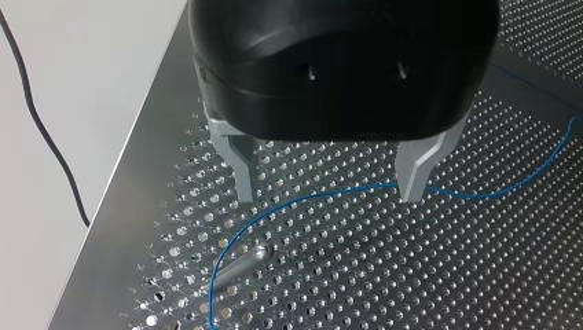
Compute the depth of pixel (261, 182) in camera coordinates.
43.5 centimetres.

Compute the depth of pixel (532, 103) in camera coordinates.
66.8 centimetres.

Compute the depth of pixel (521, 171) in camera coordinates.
60.1 centimetres.

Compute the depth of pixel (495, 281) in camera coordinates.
51.3 centimetres.

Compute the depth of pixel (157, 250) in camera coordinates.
37.3 centimetres.

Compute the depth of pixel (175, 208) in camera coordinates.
39.2 centimetres.

